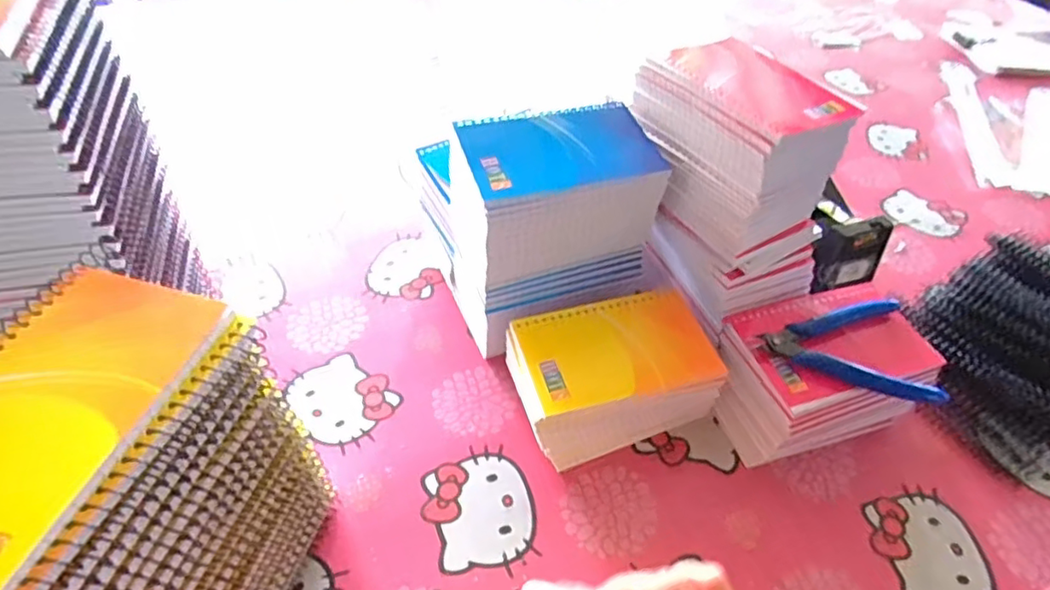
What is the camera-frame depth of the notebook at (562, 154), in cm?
41.1
